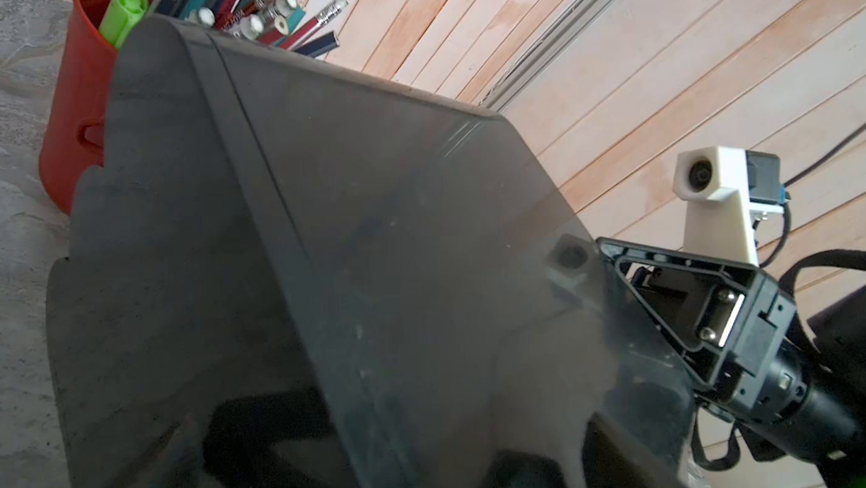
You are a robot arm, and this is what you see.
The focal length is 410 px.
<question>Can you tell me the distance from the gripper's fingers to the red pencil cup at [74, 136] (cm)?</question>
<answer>20.6</answer>
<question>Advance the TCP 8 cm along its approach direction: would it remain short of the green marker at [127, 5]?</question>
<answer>yes</answer>
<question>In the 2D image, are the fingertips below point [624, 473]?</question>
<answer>no</answer>
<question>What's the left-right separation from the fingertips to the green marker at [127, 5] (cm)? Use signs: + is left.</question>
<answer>+10.4</answer>
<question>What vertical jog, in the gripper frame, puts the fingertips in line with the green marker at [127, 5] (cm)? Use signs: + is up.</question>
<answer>+7.9</answer>
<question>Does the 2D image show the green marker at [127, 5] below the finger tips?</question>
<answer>no</answer>
